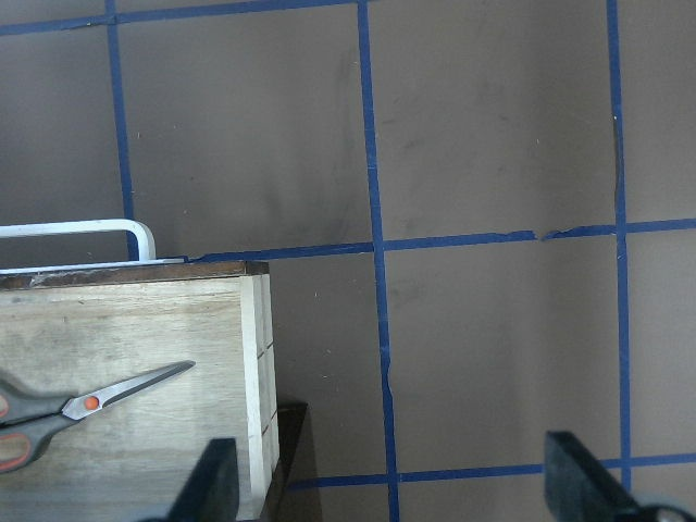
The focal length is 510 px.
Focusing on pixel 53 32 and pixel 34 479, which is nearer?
pixel 34 479

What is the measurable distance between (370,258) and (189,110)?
0.743 feet

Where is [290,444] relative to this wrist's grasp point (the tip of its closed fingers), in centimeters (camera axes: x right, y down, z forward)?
(-6.1, 9.3, 25.8)

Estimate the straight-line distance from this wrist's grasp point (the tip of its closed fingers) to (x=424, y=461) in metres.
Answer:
0.387

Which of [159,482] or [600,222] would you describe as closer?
[159,482]

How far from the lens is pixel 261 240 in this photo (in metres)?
0.498

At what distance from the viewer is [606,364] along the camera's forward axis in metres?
0.504

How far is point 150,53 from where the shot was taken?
1.591 feet

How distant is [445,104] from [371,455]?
14.01 inches

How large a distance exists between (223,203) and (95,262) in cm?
14.2

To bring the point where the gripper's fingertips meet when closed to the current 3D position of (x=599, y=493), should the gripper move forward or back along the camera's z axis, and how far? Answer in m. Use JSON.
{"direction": "back", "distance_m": 0.047}

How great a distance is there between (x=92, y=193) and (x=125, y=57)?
135 millimetres

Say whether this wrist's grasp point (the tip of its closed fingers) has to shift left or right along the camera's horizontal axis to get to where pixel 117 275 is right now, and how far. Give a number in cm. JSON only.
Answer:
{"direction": "left", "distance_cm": 15.9}

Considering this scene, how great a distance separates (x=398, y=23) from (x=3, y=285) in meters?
0.396

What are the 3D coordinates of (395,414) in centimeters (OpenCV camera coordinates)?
(4.7, 15.4, 51.1)

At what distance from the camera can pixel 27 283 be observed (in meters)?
0.335

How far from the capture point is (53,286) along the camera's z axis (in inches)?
12.62

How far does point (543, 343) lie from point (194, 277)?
1.149 feet

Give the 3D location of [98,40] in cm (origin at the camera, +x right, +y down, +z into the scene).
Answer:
(-24.2, -21.4, 48.4)

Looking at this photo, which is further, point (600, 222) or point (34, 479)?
point (600, 222)

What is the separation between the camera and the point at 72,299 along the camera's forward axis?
15.21 inches

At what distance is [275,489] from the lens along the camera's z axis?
35.6 centimetres

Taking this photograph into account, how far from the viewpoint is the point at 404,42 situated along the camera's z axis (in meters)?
0.481

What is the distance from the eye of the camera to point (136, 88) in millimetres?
488

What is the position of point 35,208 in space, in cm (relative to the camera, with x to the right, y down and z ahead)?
(-31.1, -5.4, 49.8)
